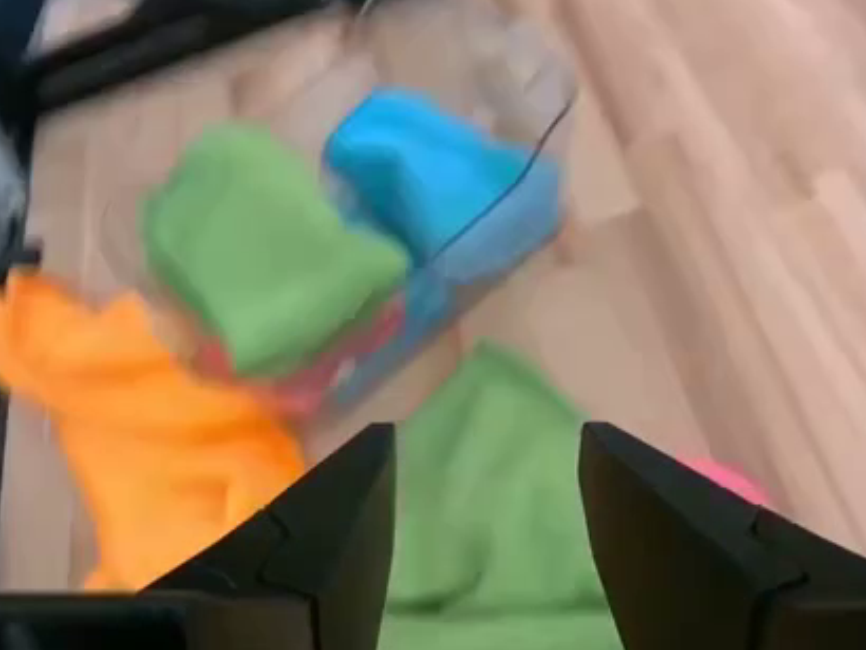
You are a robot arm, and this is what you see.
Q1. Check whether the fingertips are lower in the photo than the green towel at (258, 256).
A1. yes

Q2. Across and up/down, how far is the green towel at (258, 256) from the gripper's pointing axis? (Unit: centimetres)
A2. left 10.4 cm and down 3.6 cm

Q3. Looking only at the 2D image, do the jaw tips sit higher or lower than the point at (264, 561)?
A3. higher

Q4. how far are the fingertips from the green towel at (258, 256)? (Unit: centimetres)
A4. 28.6 cm

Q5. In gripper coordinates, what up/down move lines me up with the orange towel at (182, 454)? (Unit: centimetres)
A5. down 16.6 cm

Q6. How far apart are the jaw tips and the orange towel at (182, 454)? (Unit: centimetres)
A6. 36.2 cm

